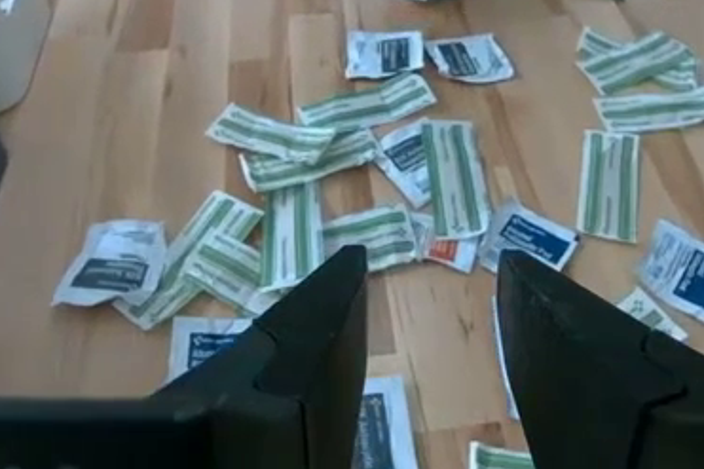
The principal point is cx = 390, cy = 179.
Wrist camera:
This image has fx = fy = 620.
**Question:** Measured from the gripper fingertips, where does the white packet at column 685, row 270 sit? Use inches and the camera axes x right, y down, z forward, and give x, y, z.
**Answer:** (6.1, 1.3, 9.1)

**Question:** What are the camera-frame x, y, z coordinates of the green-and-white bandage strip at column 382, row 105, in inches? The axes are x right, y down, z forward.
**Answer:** (-0.2, -1.9, 16.3)

